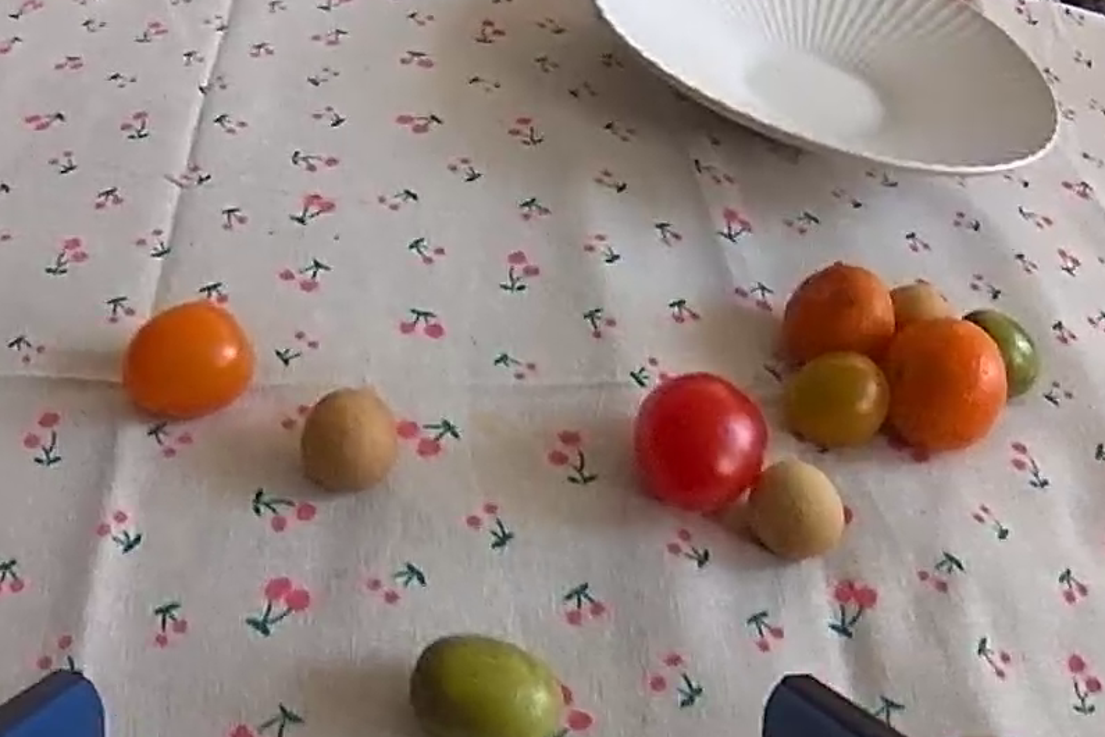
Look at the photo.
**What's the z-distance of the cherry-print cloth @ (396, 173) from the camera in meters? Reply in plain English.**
Depth: 0.374 meters.

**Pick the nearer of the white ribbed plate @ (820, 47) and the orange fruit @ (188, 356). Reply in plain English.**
The orange fruit is nearer the lens.

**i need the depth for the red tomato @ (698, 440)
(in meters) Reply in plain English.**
Close to 0.266 meters.

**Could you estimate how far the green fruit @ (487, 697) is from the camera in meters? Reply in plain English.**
0.223 meters or so.

